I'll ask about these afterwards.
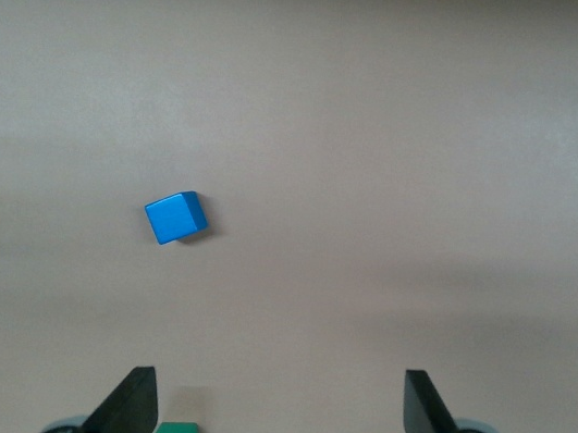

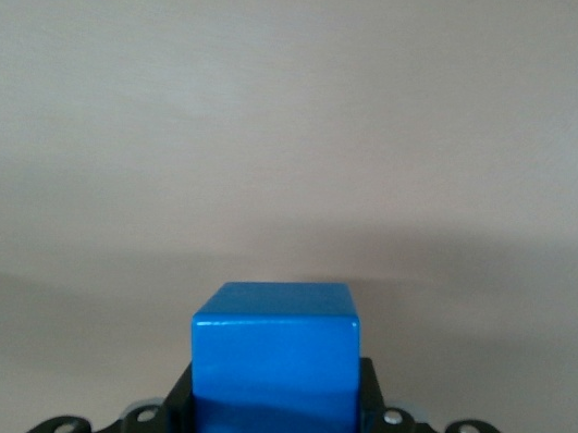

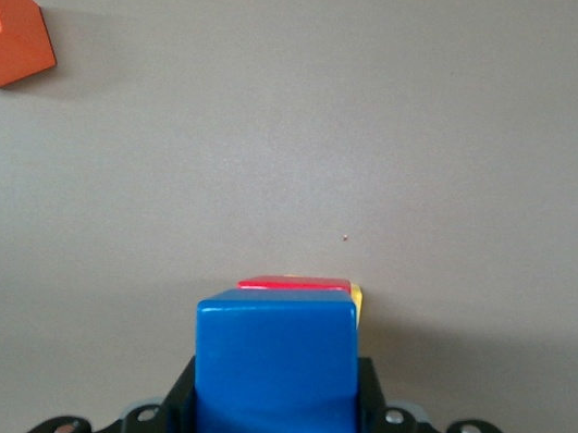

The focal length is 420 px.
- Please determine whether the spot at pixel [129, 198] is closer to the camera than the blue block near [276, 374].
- no
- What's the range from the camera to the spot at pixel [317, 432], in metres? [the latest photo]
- ~0.122 m
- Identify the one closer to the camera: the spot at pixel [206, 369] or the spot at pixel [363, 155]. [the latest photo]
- the spot at pixel [206, 369]
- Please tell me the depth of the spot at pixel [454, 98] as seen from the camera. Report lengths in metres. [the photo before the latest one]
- ~0.234 m
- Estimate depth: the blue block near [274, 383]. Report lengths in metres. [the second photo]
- ~0.126 m
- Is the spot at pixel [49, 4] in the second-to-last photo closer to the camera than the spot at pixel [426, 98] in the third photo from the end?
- yes
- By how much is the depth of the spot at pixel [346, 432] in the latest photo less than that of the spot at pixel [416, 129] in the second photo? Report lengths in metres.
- 0.118 m
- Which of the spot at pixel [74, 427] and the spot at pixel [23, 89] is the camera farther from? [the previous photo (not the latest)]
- the spot at pixel [23, 89]
